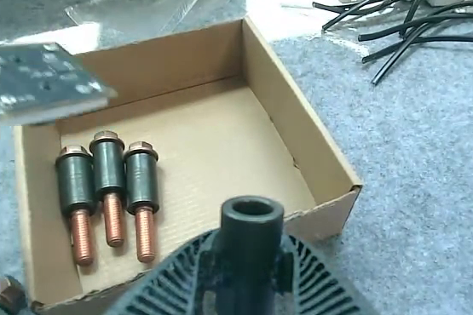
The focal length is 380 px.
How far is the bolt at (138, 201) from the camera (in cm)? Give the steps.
True span ≈ 1.6 cm
Edge pixels: (128, 202), (157, 201)
Span in pixels = sqrt((157 - 128)^2 + (202 - 201)^2) = 29 px
Depth = focal length * true span / span in pixels = 380 * 1.6 / 29 = 21.0 cm
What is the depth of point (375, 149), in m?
0.27
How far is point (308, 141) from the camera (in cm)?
22.6
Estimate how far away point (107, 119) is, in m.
0.27
